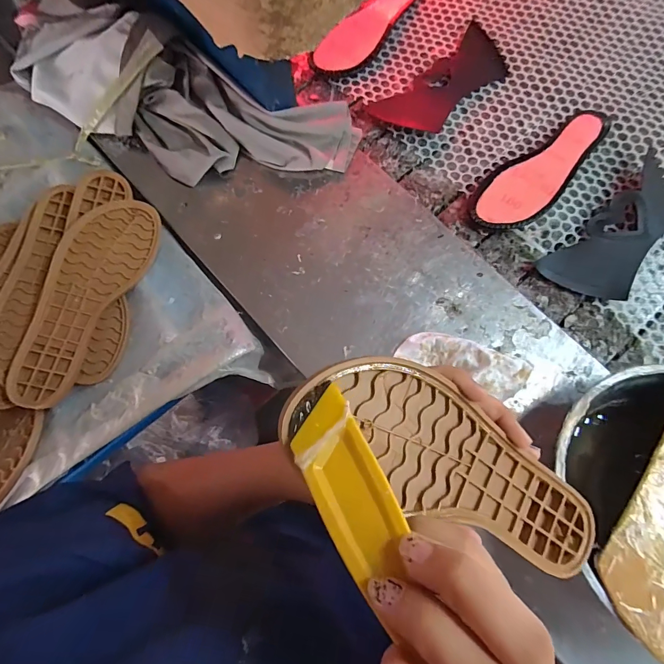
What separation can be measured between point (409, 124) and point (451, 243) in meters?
0.196

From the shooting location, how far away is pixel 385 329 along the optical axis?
1.333ft

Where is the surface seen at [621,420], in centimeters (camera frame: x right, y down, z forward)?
(26.8, 8.2, 34.9)

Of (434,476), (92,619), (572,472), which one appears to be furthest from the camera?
(572,472)

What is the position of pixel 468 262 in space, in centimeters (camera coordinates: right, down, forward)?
(15.5, -7.9, 42.5)

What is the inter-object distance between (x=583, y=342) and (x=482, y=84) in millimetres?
371

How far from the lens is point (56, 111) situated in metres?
0.471

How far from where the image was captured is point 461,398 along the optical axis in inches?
8.97

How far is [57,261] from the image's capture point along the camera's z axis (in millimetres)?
402

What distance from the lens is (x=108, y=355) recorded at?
1.344ft

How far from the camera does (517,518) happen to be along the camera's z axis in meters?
0.243

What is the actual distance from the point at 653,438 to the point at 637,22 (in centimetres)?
59.9

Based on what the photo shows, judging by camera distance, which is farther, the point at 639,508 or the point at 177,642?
the point at 639,508

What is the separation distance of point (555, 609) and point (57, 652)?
37.2 centimetres

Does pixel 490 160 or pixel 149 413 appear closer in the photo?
pixel 149 413

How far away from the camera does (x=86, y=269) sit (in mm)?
407

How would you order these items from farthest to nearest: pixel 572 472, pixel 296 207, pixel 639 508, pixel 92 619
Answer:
pixel 296 207
pixel 572 472
pixel 639 508
pixel 92 619

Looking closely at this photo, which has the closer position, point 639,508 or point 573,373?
point 639,508

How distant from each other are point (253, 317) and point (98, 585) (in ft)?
0.886

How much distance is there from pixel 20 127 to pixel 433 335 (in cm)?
57.4

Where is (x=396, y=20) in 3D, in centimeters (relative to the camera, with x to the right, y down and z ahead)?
(9.3, -45.0, 54.4)

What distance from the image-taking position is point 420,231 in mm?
435

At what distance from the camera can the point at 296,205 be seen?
1.472 feet
